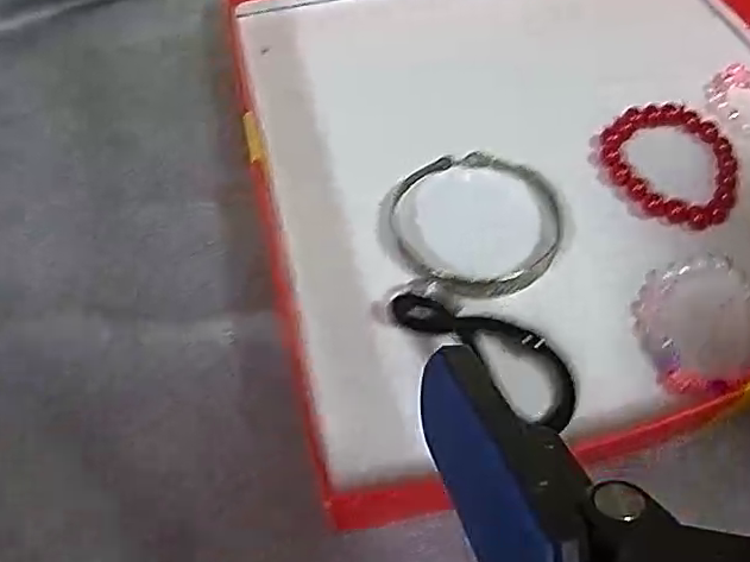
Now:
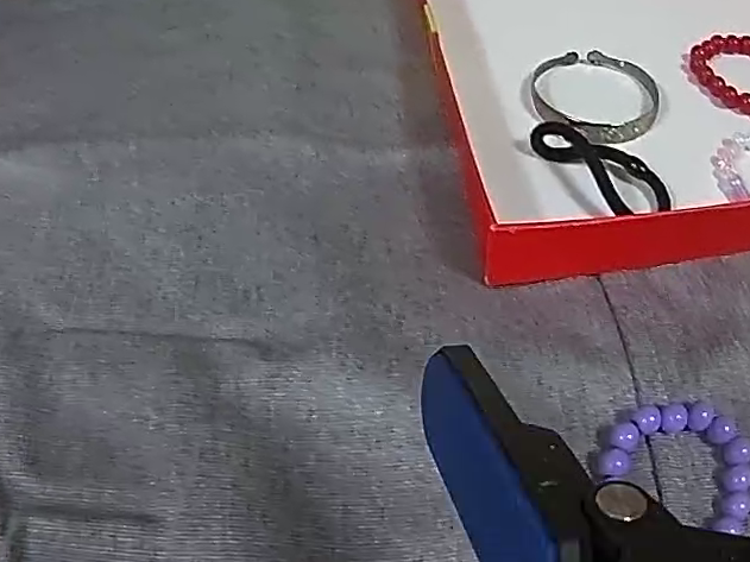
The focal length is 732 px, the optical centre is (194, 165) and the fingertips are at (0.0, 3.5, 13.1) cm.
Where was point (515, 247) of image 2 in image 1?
[358, 514]
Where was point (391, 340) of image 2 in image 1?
out of view
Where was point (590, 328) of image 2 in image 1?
out of view
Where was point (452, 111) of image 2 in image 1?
[283, 279]
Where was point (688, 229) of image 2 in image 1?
[598, 438]
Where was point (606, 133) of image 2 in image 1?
[489, 288]
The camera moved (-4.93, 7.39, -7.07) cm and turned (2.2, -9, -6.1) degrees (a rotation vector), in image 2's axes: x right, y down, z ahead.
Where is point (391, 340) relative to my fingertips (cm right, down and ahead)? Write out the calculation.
In image 1: out of view, so can't triangulate
Depth by eye ≈ 23.5 cm
Right of the camera ≈ 6.7 cm
Down from the camera ≈ 5.9 cm
Offset = (right, down, depth) − fingertips = (6.7, 5.9, 23.5) − (0.0, 3.5, 13.1) = (6.7, 2.4, 10.4) cm
Between the fingers? no
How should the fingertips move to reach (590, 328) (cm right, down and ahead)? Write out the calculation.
In image 1: out of view, so can't triangulate
Depth by eye ≈ 21.8 cm
Right of the camera ≈ 13.5 cm
Down from the camera ≈ 5.5 cm
Offset = (right, down, depth) − fingertips = (13.5, 5.5, 21.8) − (0.0, 3.5, 13.1) = (13.5, 2.0, 8.7) cm
Between the fingers? no
